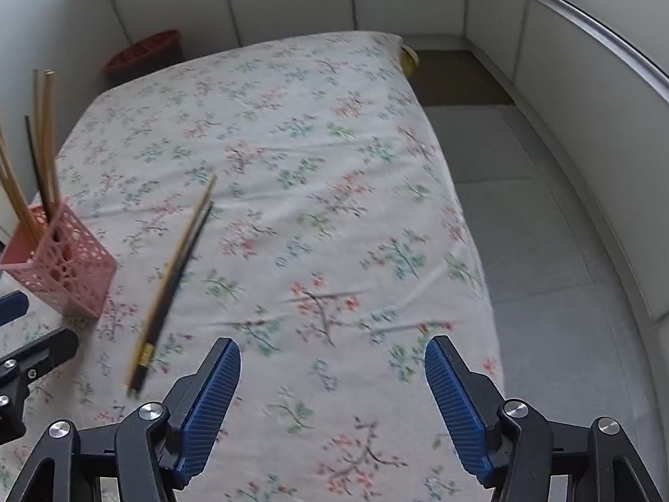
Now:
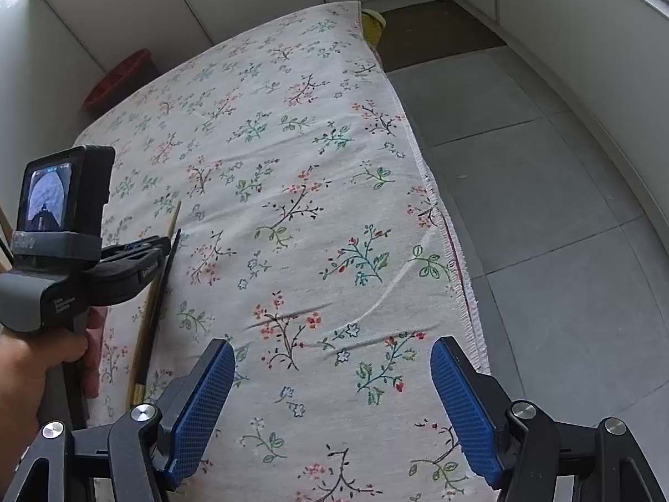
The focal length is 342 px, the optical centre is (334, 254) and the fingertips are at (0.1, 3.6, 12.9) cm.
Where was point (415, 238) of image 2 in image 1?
[447, 247]
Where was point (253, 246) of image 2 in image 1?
[295, 229]
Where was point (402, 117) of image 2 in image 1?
[437, 148]
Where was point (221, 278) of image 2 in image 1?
[258, 253]
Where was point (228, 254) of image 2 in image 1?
[267, 232]
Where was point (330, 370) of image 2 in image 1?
[365, 348]
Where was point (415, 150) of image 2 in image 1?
[448, 178]
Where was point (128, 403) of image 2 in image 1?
[134, 365]
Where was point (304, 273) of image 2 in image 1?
[345, 261]
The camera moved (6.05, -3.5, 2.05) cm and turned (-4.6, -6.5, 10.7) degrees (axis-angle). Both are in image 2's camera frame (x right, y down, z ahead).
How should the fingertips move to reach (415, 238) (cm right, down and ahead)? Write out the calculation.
In image 1: (447, 247)
Lens distortion: small
Without the rotation = (447, 247) rotated by (4.6, 6.5, -10.7) degrees = (487, 193)
Shift in x = 487 − 415 = 72 px
Pixels from centre = 487 − 334 = 153 px
Depth = (focal length × move right − pixels from centre × move ahead) / shift = (342 × 6.05 − 153 × 2.05) / 72 = (2069.1 − 313.65) / 72 = 1755.45 / 72 = 24.4 cm
Right of the camera ≈ 6.0 cm
Down from the camera ≈ -1.2 cm
Offset = (right, down, depth) − fingertips = (6.0, -1.2, 24.4) − (0.1, 3.6, 12.9) = (5.9, -4.8, 11.5) cm
Between the fingers? no
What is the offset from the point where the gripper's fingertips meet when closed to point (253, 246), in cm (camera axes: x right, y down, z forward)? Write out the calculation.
In image 1: (295, 229)
Lens distortion: small
Without the rotation = (295, 229) rotated by (4.6, 6.5, -10.7) degrees = (327, 206)
Shift in x = 327 − 253 = 74 px
Pixels from centre = 327 − 334 = -7 px
Depth = (focal length × move right − pixels from centre × move ahead) / shift = (342 × 6.05 − (-7) × 2.05) / 74 = (2069.1 − (-14.35)) / 74 = 2083.45 / 74 = 28.2 cm
Right of the camera = (x − centre x) × depth / focal length = (253 − 334) × 28.2 / 342 = -6.7 cm
Down from the camera = (y − centre y) × depth / focal length = (246 − 254) × 28.2 / 342 = -0.7 cm
Offset = (right, down, depth) − fingertips = (-6.7, -0.7, 28.2) − (0.1, 3.6, 12.9) = (-6.8, -4.3, 15.3) cm
Between the fingers? no
